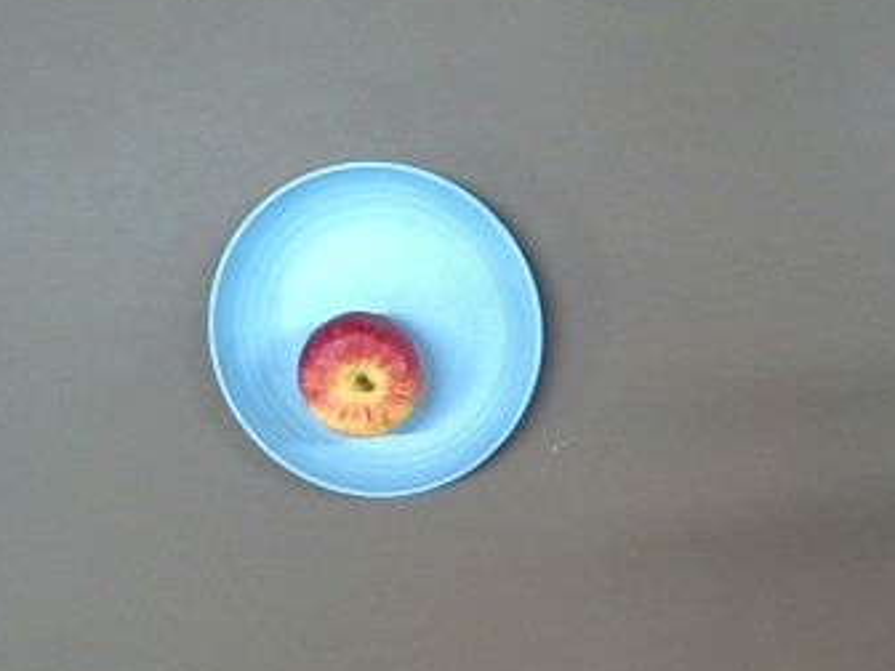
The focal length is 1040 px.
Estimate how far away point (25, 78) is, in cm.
60.3
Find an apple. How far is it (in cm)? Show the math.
Pixel: (360, 371)
Endpoints: (299, 374), (422, 374)
Apparent size = 422 − 299 = 123 px
Real size ≈ 6.8 cm
Depth = focal length × real size ÷ apparent size = 1040 × 6.8 ÷ 123 = 57.5 cm
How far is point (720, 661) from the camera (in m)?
0.692
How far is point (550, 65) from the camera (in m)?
0.610
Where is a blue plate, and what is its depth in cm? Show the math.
Pixel: (398, 243)
Endpoints: (209, 330), (542, 330)
Apparent size = 542 − 209 = 333 px
Real size ≈ 19.8 cm
Depth = focal length × real size ÷ apparent size = 1040 × 19.8 ÷ 333 = 61.8 cm
